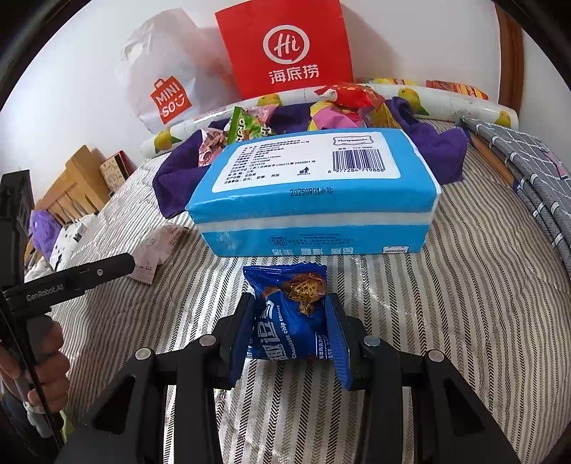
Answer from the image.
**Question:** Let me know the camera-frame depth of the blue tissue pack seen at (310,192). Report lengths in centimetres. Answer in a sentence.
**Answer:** The distance from the camera to the blue tissue pack seen at (310,192) is 11.5 cm.

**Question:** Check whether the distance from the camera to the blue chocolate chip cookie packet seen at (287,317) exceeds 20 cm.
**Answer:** Nope.

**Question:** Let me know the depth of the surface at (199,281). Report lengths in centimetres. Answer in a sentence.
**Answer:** The range from the camera to the surface at (199,281) is 15.8 cm.

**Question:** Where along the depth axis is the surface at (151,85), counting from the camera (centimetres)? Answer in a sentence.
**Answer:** Looking through the camera, the surface at (151,85) is about 31.1 cm away.

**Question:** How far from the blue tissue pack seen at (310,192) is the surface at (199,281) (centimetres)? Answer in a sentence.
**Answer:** Between the surface at (199,281) and the blue tissue pack seen at (310,192), the distance is 10.8 cm.

